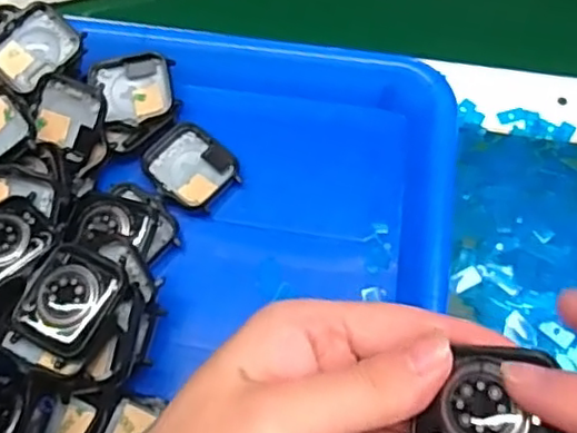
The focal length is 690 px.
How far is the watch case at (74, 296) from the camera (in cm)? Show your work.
Edges: (96, 255), (40, 346)
True size ~ 4.4 cm
Size in pixels = sqrt((96 - 40)**2 + (346 - 255)**2) = 107 px
Distance = focal length * true size / size in pixels = 690 * 4.4 / 107 = 28.4 cm
